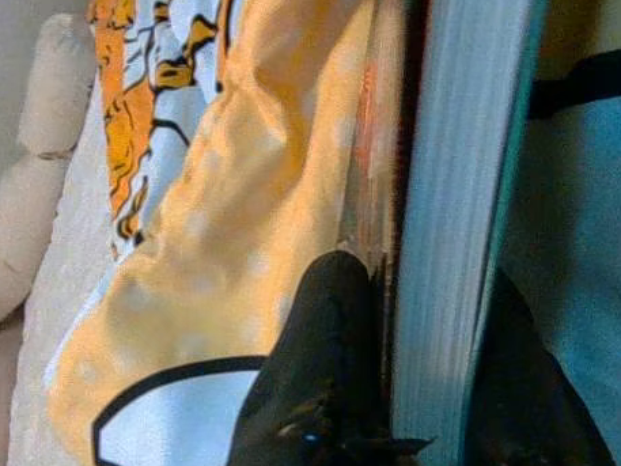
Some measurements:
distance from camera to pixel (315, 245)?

18.9 cm

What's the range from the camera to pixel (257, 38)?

19.5 cm

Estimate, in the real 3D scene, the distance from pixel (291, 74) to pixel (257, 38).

1.7 cm

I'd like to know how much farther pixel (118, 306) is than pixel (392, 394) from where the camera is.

15.9 cm

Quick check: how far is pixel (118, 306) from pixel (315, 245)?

8.7 cm

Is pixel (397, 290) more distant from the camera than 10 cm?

no

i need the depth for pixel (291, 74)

19.4 cm

